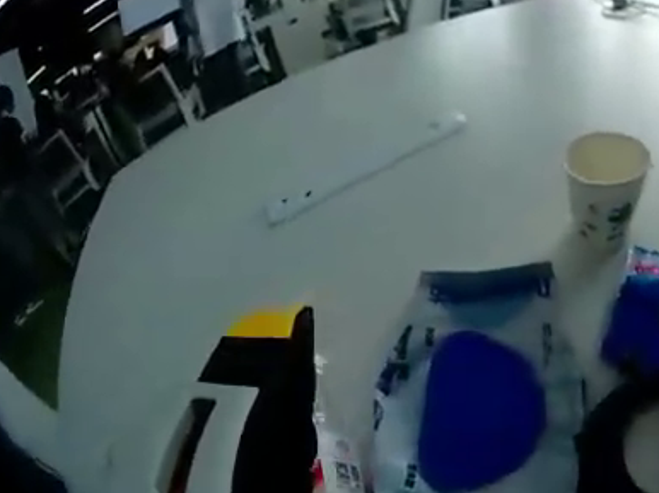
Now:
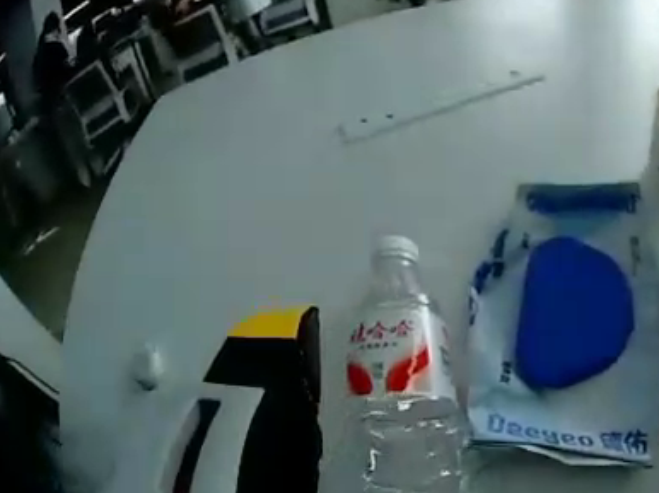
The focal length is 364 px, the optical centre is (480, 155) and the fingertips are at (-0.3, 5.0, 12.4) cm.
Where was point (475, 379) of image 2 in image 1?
[379, 484]
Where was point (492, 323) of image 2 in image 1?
[398, 426]
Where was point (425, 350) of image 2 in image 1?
[320, 465]
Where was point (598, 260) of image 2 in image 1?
[504, 355]
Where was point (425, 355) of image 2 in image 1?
[321, 469]
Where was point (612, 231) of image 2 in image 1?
[521, 319]
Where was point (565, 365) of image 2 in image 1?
[471, 468]
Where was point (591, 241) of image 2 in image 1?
[498, 334]
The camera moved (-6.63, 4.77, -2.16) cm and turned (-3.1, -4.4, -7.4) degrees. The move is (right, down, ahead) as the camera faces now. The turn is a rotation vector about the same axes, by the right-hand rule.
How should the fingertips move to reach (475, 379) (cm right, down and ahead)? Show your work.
In image 1: (379, 484)
Lens distortion: too large to triangulate
Depth ≈ 17.3 cm
Right of the camera ≈ -0.3 cm
Down from the camera ≈ 12.4 cm
From the fingertips = (right, down, depth) - fingertips = (-0.3, 12.4, 17.3) - (-0.3, 5.0, 12.4) = (0.0, 7.4, 4.9) cm
Between the fingers? no
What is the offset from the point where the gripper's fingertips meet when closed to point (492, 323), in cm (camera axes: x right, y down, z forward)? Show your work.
In image 1: (398, 426)
Lens distortion: too large to triangulate
Depth ≈ 21.2 cm
Right of the camera ≈ 0.8 cm
Down from the camera ≈ 10.6 cm
From the fingertips = (right, down, depth) - fingertips = (0.8, 10.6, 21.2) - (-0.3, 5.0, 12.4) = (1.1, 5.6, 8.8) cm
Between the fingers? no
